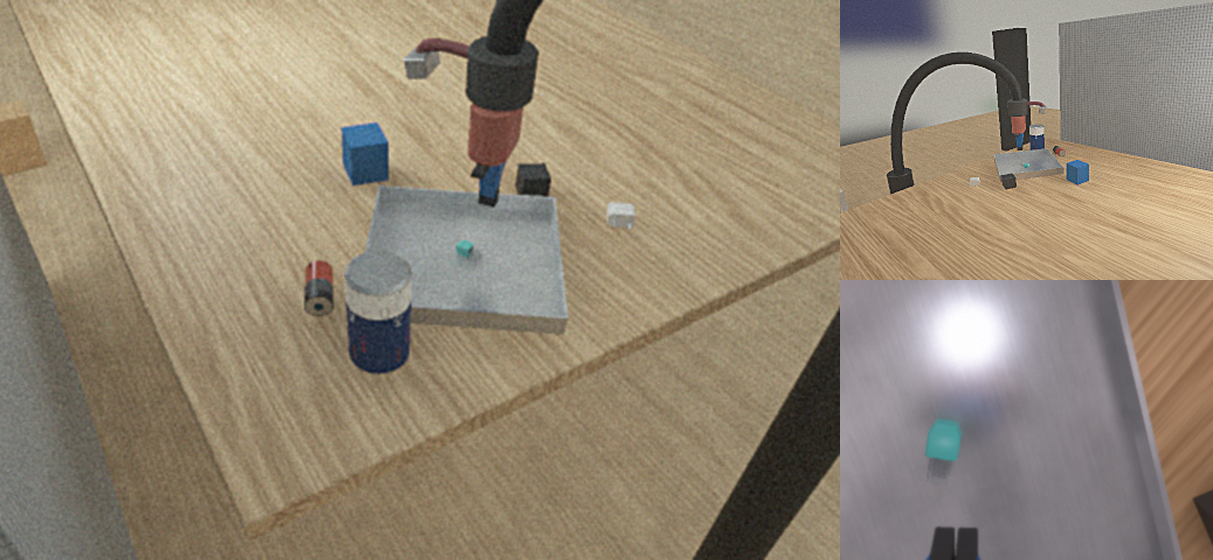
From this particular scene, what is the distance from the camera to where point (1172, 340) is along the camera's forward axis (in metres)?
0.228

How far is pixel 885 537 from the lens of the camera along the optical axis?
0.238 metres

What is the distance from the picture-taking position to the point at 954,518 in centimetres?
23.9

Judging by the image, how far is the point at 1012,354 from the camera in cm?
21.8

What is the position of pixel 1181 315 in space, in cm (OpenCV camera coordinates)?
(7.8, -5.4, 22.5)

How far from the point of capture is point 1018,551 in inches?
9.76

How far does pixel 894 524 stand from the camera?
9.30 inches

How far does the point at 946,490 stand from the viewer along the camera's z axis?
0.768 feet

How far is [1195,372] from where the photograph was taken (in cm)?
23.4

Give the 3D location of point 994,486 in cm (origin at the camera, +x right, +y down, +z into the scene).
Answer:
(-1.8, 3.7, 23.6)

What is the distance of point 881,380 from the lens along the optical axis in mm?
214
